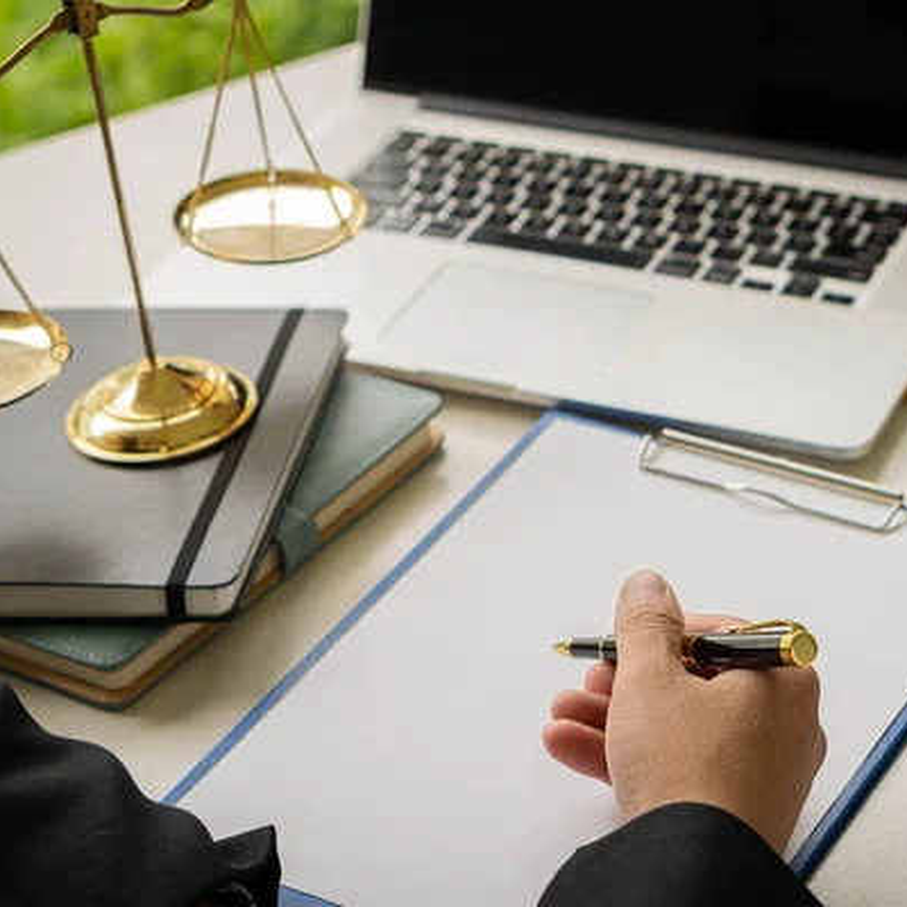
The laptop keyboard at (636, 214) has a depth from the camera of 131.1 cm.
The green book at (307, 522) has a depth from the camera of 107.6 cm.
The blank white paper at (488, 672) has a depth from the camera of 101.0 cm.
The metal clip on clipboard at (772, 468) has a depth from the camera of 111.3 cm.
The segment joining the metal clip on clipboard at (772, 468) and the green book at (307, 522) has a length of 20.6 cm.
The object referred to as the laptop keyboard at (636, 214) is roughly 27.8 cm long.
